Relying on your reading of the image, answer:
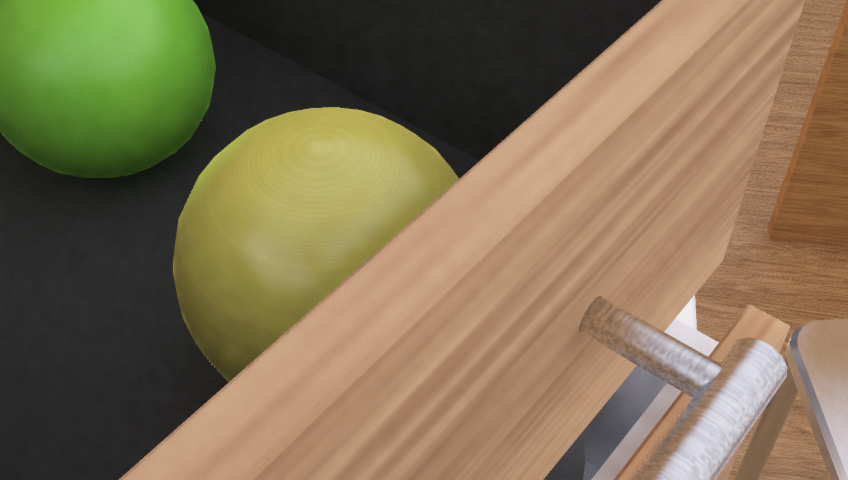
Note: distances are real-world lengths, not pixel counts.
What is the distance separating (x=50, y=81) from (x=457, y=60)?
0.10 m

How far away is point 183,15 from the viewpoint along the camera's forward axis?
0.27 meters

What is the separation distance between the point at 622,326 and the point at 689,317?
0.37 meters

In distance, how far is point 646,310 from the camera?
23.6 cm

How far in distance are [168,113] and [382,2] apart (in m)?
0.07

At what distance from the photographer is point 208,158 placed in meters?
0.30

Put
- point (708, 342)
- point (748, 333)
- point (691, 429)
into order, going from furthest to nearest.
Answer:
point (708, 342)
point (748, 333)
point (691, 429)

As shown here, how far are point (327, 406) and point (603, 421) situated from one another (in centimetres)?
22.5

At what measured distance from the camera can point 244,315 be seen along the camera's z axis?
0.20m

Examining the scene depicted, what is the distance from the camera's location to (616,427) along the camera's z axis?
1.103 feet

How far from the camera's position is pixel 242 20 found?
338 millimetres

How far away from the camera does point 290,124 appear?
21.3 cm

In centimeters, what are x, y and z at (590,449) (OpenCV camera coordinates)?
(5.6, 7.0, 35.4)

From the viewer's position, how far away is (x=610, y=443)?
344 millimetres

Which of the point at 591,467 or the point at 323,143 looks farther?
the point at 591,467

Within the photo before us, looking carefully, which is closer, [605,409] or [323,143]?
[323,143]

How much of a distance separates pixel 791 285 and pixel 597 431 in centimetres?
156.3

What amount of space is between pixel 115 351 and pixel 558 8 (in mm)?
134

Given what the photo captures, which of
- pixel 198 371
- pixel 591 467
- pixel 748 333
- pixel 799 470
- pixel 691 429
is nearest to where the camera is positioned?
pixel 691 429

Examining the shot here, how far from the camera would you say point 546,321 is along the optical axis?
0.18 meters

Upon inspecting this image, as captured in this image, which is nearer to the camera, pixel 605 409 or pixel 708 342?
pixel 708 342

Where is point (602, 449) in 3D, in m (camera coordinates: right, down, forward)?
(0.059, 0.069, 0.349)

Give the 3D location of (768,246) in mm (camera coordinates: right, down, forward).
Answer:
(607, 11, 1862)
